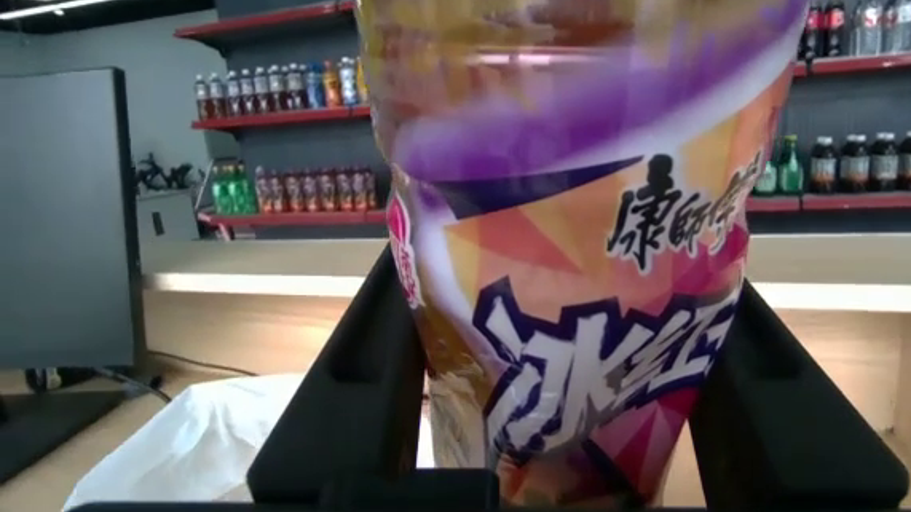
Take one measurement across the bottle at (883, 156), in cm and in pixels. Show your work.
True size ~ 17.3 cm
Edges: (883, 133), (883, 190)
Apparent size = 190 - 133 = 57 px
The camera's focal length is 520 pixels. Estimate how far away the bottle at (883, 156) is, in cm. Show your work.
Distance from the camera = focal length * true size / apparent size = 520 * 17.3 / 57 = 157.8 cm
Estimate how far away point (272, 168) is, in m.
2.237
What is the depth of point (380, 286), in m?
0.099
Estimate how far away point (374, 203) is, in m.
2.003
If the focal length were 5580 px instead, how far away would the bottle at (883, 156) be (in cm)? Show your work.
Distance from the camera = focal length * true size / apparent size = 5580 * 17.3 / 57 = 1693.6 cm
